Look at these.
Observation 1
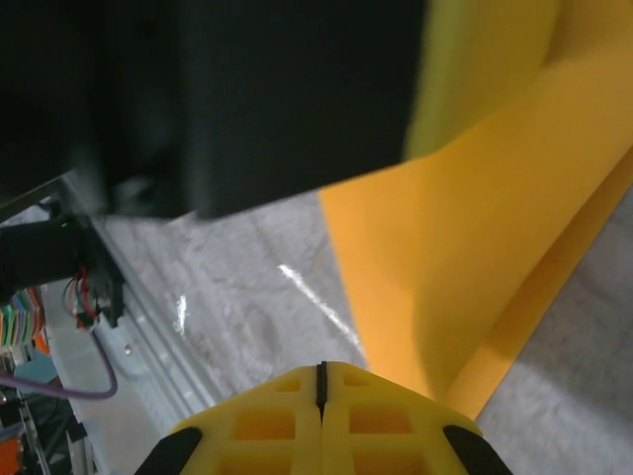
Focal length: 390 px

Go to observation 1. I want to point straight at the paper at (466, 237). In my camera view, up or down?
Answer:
up
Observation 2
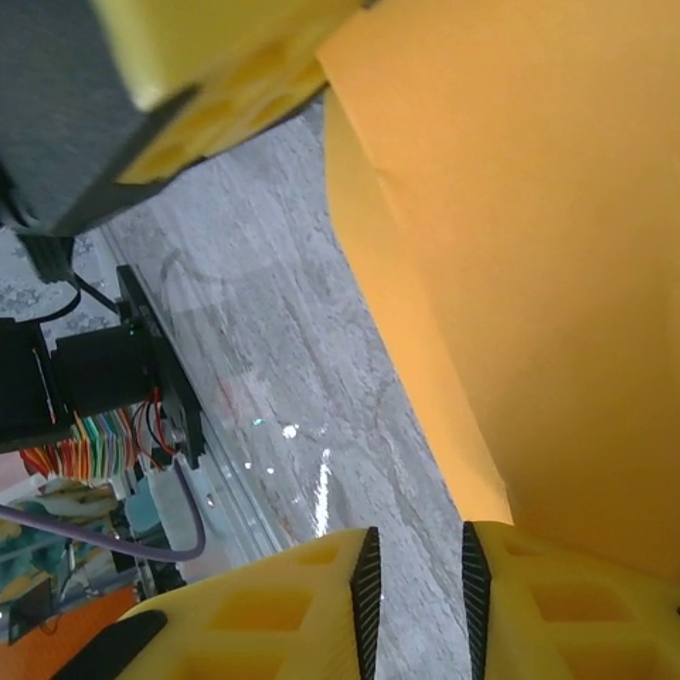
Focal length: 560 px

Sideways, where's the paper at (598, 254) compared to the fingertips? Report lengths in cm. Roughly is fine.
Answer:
2 right
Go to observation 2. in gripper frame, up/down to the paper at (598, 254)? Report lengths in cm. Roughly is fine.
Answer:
5 up
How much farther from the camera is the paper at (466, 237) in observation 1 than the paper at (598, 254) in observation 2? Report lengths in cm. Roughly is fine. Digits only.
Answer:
4
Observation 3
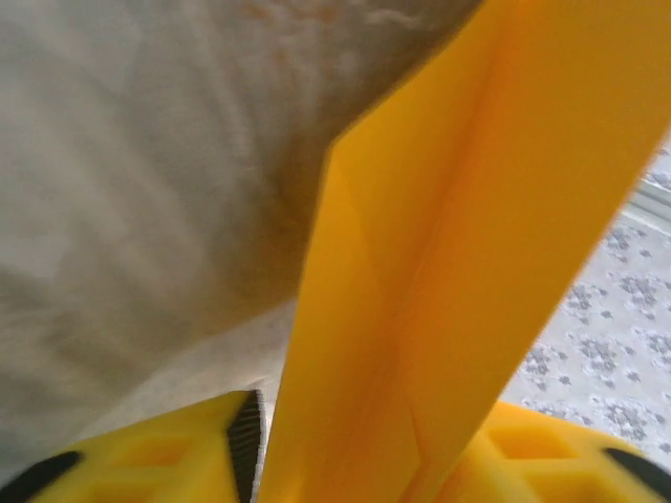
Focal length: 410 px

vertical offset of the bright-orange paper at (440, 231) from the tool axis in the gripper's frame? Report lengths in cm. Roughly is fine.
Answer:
4 up
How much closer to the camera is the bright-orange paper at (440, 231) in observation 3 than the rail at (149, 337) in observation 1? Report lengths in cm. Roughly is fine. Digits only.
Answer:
24
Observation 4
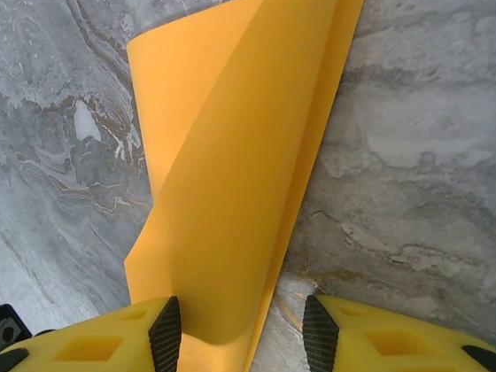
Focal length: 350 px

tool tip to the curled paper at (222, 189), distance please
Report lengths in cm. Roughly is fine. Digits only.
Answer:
3
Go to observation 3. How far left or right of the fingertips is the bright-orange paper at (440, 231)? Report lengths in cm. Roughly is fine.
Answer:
2 right
